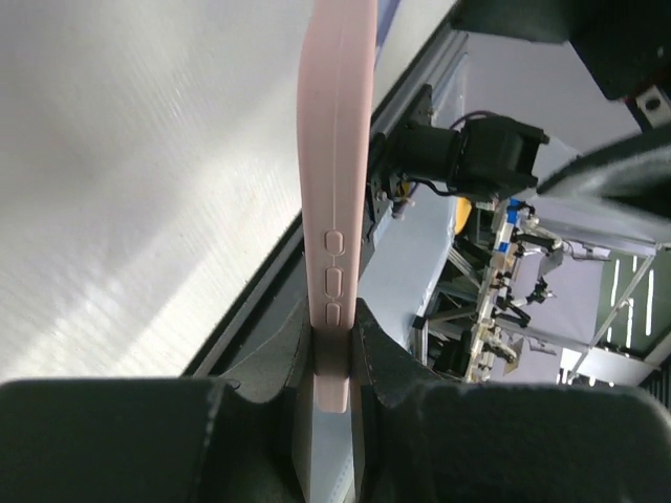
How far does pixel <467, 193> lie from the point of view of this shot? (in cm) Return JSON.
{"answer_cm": 44.2}
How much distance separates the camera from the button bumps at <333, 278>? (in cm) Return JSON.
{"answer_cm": 9.1}
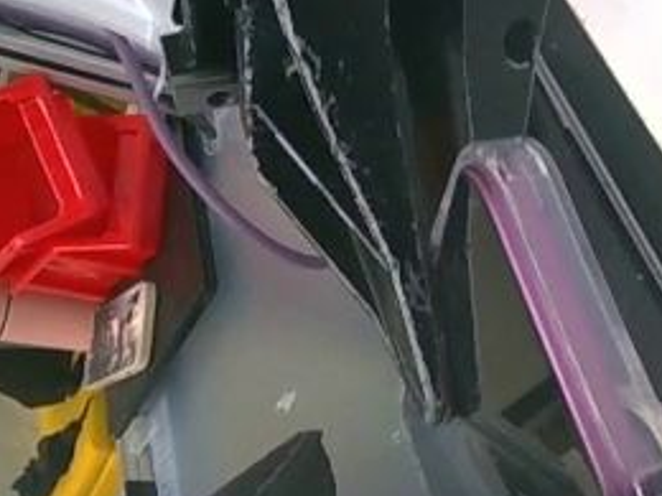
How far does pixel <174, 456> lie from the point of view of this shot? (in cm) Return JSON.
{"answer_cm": 82.6}
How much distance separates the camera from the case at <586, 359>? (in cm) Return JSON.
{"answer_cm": 14.3}
